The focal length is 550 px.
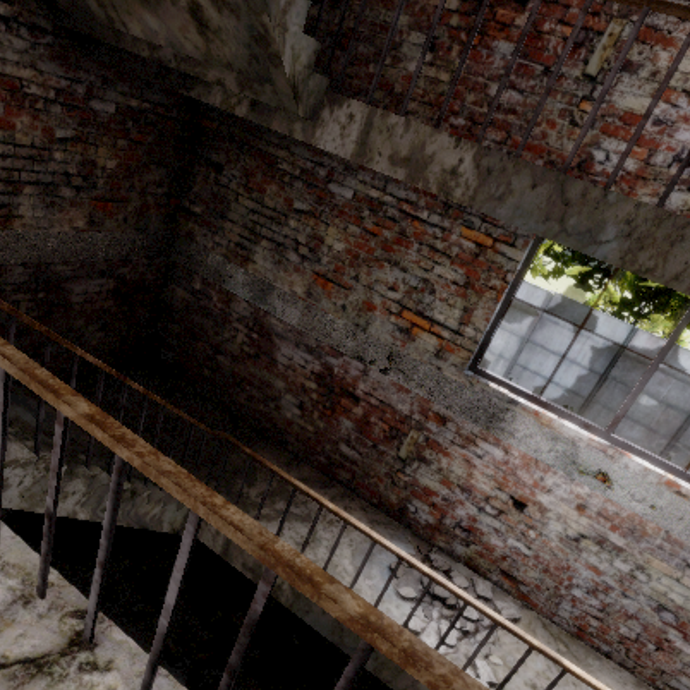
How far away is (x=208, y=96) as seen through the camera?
409cm

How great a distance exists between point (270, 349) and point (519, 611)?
367 centimetres

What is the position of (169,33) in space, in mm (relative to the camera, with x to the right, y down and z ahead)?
(-1154, -1967, 3783)

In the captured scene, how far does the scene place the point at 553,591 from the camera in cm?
509

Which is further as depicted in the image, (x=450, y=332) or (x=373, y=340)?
(x=373, y=340)

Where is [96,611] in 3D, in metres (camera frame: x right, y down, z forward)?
(-0.78, 0.84, 1.57)

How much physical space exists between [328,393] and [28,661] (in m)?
4.48

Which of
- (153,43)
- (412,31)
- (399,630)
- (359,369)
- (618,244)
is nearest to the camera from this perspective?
(399,630)

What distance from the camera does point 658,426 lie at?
19.3m

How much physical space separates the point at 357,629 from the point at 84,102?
204 inches

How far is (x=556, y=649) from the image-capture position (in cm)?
482

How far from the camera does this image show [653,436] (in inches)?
763

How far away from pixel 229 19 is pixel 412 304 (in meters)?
2.78

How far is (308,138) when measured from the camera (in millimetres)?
3788

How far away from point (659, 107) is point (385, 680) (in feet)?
15.5

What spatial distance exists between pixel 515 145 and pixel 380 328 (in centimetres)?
189

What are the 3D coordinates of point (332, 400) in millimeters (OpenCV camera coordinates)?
(-156, 631, 5875)

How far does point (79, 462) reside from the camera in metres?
3.50

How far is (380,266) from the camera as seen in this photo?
541 cm

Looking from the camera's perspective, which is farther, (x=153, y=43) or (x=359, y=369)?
(x=359, y=369)

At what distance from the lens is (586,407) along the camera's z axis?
2015 centimetres

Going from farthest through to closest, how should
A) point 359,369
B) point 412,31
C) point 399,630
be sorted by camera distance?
point 359,369 > point 412,31 > point 399,630

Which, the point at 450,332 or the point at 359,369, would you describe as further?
the point at 359,369
